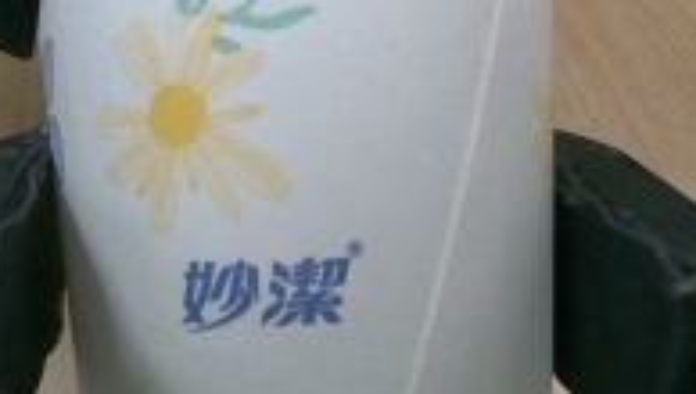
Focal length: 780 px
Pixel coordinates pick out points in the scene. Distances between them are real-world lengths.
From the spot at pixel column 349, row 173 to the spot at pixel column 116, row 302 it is 27 millimeters.
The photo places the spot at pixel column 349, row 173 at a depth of 72 millimeters.
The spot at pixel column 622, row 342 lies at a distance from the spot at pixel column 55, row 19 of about 66 millimeters.
